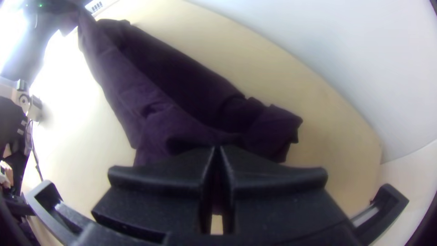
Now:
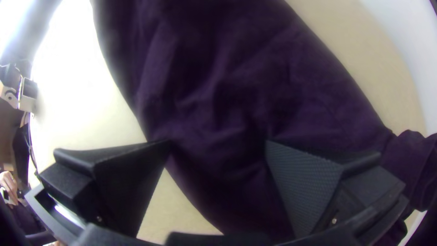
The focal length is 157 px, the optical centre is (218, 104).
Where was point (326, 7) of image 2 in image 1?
[202, 43]
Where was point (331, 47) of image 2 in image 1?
[200, 60]
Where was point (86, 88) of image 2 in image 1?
[97, 92]
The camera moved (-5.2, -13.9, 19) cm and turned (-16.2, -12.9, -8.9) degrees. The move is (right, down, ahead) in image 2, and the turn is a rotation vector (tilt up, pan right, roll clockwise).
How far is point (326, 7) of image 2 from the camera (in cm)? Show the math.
Match in image 1: (202, 43)
Lens distortion: too large to triangulate
Depth ≈ 11.9 cm
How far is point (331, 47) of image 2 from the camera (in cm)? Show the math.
Match in image 1: (200, 60)
Lens distortion: too large to triangulate
Depth ≈ 11.2 cm
